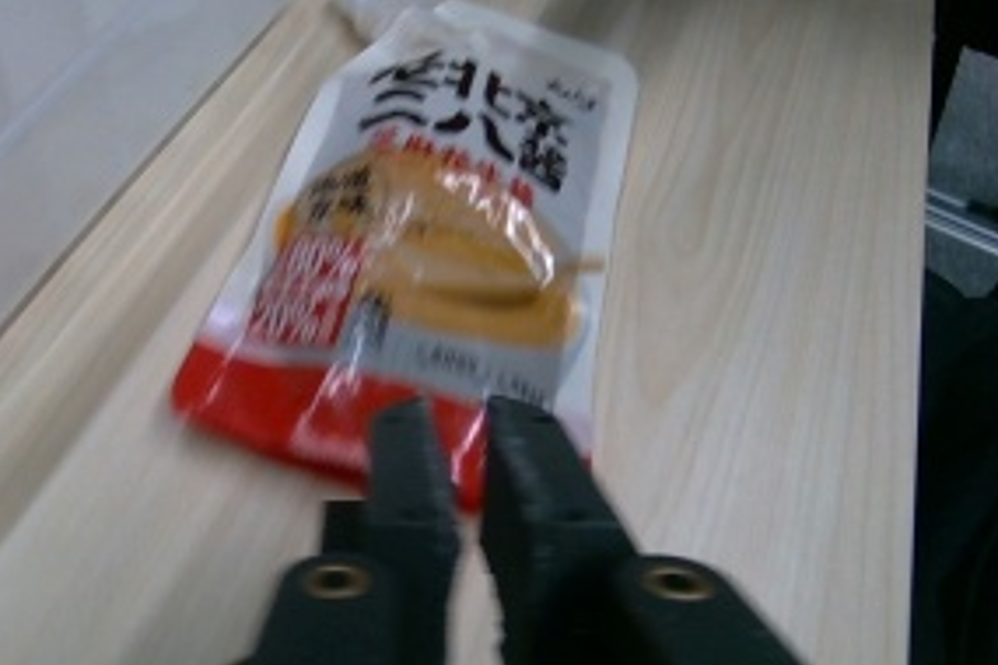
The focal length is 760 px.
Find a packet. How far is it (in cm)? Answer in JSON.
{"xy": [414, 288], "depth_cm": 17.0}
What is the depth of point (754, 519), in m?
0.178
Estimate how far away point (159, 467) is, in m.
0.164
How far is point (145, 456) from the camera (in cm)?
16.5
